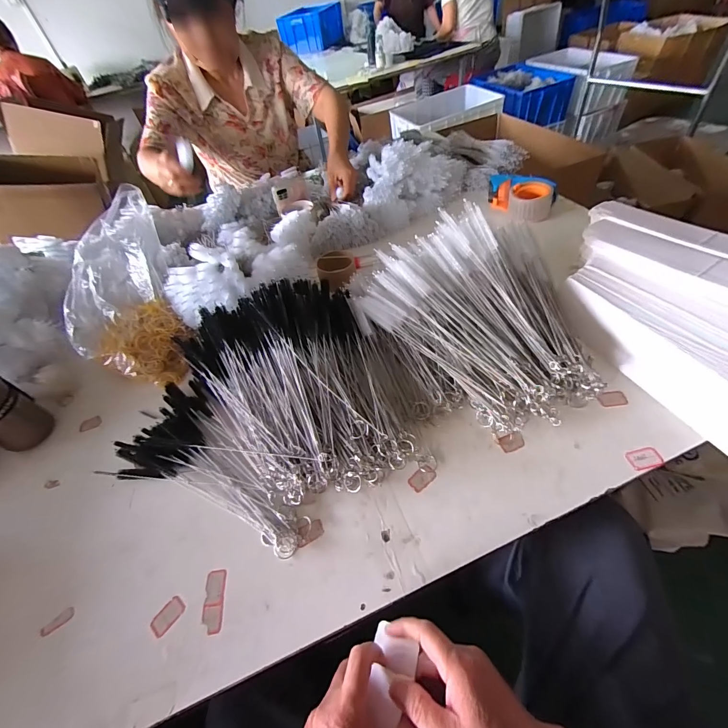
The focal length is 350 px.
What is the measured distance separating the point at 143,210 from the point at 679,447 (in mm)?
856

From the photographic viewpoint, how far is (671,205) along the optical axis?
4.358ft

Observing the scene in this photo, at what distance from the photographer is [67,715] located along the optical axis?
36.9 cm

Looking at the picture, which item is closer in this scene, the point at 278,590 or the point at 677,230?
the point at 278,590

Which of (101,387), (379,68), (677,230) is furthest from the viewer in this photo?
(379,68)

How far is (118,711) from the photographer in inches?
13.99

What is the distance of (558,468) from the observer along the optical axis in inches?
17.30

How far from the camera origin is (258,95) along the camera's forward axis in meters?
0.917

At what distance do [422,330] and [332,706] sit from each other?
444 mm

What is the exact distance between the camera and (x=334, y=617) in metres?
0.375

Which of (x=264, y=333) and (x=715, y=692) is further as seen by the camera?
(x=715, y=692)

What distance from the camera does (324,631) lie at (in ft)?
1.212

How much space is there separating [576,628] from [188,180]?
0.884m

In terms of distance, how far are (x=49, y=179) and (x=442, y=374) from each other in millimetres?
1852

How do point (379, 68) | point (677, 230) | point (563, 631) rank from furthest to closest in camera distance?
point (379, 68) → point (677, 230) → point (563, 631)

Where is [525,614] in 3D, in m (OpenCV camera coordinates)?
(0.206, 0.320, 0.448)

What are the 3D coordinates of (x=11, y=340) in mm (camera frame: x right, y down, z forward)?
(-589, -40, 585)

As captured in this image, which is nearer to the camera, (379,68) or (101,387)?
(101,387)

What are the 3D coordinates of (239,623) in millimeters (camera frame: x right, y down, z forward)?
(-136, 282, 382)

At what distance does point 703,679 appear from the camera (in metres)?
0.781

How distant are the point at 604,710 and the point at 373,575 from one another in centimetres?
24.6

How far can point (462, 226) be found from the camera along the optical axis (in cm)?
57.6

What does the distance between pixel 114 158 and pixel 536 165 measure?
1948 millimetres
